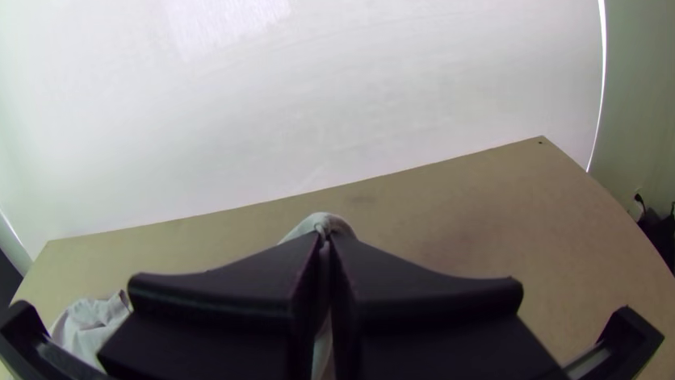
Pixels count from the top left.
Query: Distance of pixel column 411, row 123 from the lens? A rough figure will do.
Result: approx. 38 cm
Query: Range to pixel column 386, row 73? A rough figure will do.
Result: approx. 34 cm
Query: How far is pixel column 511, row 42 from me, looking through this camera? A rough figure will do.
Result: approx. 32 cm
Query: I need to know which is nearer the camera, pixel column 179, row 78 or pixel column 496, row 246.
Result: pixel column 496, row 246
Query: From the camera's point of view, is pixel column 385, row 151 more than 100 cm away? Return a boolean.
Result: false
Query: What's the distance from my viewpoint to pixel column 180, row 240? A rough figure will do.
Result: approx. 37 cm
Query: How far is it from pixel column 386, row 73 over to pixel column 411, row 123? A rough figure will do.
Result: approx. 8 cm
